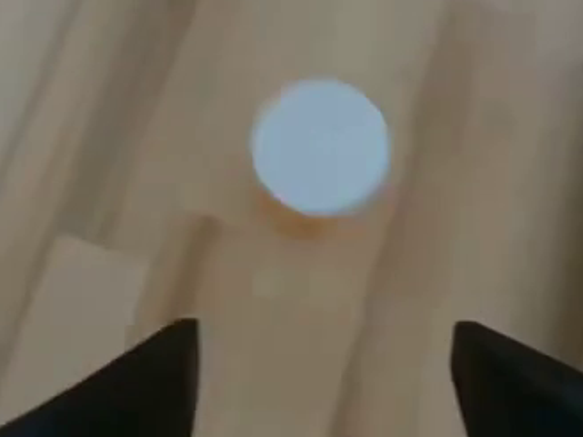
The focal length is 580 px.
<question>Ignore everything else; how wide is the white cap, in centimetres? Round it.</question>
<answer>4</answer>
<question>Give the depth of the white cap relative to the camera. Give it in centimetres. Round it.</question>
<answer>19</answer>
